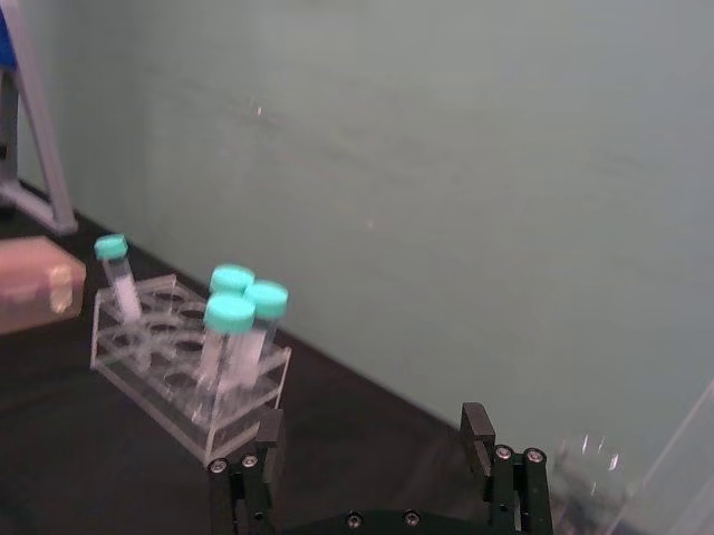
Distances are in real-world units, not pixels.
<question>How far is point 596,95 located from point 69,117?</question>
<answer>Approximately 132.5 centimetres</answer>
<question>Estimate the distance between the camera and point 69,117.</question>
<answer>Approximately 124.0 centimetres</answer>
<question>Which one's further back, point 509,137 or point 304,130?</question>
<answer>Point 304,130</answer>
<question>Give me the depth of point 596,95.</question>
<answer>Approximately 63.0 centimetres</answer>
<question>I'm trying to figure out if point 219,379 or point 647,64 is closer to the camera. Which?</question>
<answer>Point 219,379</answer>
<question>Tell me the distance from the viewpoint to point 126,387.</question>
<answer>Approximately 38.0 centimetres</answer>
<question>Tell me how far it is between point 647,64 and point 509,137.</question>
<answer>Approximately 19.9 centimetres</answer>
